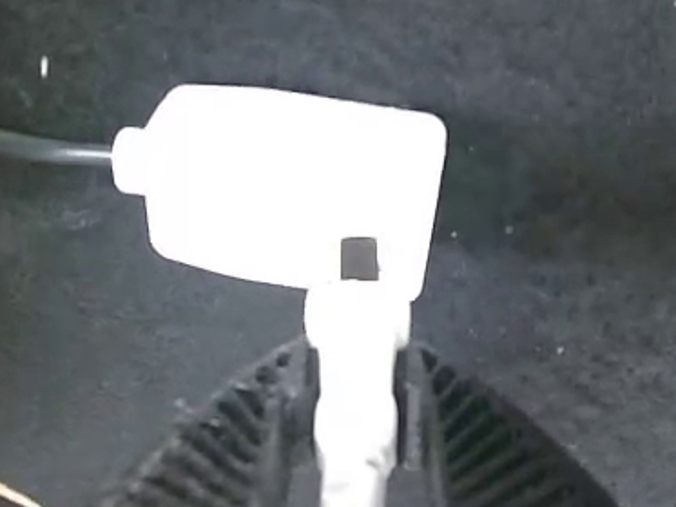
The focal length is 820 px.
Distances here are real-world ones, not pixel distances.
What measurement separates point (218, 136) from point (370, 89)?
0.026m

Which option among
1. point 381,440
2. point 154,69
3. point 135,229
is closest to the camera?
point 381,440

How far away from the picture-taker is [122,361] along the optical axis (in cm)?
19.1

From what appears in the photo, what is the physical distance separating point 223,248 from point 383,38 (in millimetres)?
44

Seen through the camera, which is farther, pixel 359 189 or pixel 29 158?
pixel 29 158

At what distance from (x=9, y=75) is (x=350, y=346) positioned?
3.04 inches

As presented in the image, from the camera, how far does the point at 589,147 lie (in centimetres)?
13.9

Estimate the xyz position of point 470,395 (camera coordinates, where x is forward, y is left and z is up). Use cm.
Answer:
(11.8, -1.9, -2.1)

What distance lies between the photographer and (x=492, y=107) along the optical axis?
5.40 inches

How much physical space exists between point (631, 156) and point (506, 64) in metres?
0.028

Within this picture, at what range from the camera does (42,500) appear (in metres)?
0.231

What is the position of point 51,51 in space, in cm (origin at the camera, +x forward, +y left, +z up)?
(14.4, 4.8, 3.4)

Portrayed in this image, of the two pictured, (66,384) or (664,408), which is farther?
(66,384)

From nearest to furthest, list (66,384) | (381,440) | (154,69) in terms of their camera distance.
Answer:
1. (381,440)
2. (154,69)
3. (66,384)

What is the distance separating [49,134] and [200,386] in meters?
0.068

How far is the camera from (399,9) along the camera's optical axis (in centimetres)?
12.9

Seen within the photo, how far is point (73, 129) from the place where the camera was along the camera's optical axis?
154 millimetres

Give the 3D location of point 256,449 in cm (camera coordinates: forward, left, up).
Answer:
(10.6, 1.0, -2.5)

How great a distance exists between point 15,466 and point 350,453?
5.33 inches

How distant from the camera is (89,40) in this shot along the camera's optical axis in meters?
0.142

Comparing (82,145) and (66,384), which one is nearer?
(82,145)

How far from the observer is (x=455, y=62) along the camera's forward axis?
13.3cm

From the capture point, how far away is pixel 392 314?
129 millimetres
